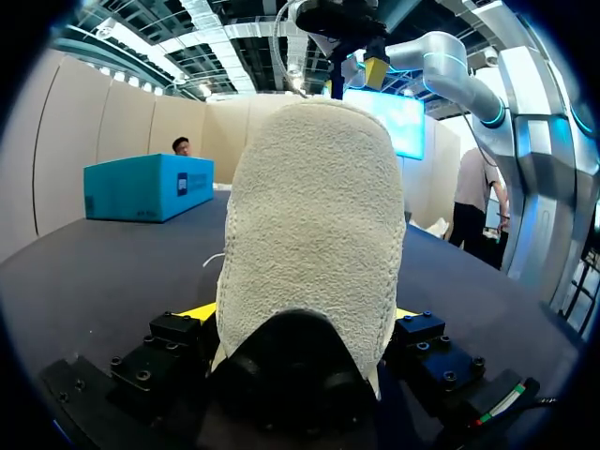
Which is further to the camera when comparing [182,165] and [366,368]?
[182,165]

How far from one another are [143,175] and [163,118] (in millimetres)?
2314

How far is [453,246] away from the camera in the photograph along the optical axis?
35.8 cm

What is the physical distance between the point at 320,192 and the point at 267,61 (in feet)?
16.898

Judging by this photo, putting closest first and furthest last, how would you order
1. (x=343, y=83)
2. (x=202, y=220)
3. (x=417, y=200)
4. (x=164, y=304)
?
(x=164, y=304) < (x=343, y=83) < (x=202, y=220) < (x=417, y=200)

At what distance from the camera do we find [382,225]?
0.066 metres

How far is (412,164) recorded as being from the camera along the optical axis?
1986 millimetres

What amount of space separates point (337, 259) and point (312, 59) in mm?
5138

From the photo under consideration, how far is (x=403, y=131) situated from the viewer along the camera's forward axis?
1.569 meters

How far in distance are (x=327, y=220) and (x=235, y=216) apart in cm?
3.4

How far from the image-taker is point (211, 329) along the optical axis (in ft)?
0.251

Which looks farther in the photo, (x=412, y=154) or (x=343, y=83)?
(x=412, y=154)

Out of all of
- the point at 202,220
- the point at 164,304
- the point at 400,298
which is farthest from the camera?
the point at 202,220

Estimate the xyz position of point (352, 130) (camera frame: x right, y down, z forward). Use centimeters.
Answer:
(2.1, -3.8, 6.8)

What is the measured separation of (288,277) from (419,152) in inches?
81.19

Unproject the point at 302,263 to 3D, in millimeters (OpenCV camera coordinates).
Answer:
(1, 11, 62)

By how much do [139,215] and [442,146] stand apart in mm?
3065

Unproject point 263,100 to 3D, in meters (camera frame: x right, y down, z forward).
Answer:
(-0.437, -1.626, 2.099)

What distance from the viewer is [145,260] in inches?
7.45

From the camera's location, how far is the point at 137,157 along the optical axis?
0.286 metres

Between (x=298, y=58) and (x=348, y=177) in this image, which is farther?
(x=298, y=58)

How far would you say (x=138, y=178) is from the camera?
0.984 ft

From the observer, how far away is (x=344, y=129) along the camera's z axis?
6.7 cm
